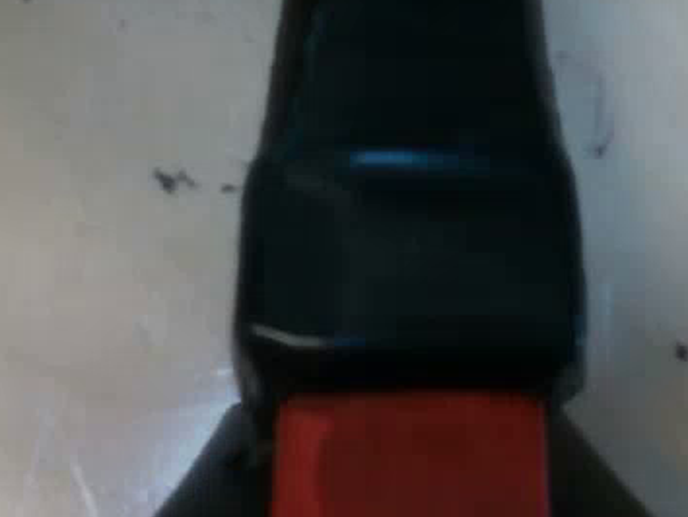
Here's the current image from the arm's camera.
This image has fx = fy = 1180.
What's the camera depth reading for the spot at pixel (x=467, y=471)? Tell me briefly.
From where the picture was taken, the spot at pixel (x=467, y=471) is about 0.083 metres away.
Tell me if the spot at pixel (x=379, y=422) is beyond 0.06 metres from the camera.
Yes.
Can you estimate how far the spot at pixel (x=467, y=471) is from the handle at (x=414, y=144)? Tell me briefly.
The distance from the handle at (x=414, y=144) to the spot at pixel (x=467, y=471) is 0.025 metres.
Tell me if the spot at pixel (x=360, y=53) is farther away than the spot at pixel (x=570, y=57).
No.
How far does the camera sit from the handle at (x=414, y=144)? Tell me briefly.
Looking through the camera, the handle at (x=414, y=144) is about 0.092 metres away.
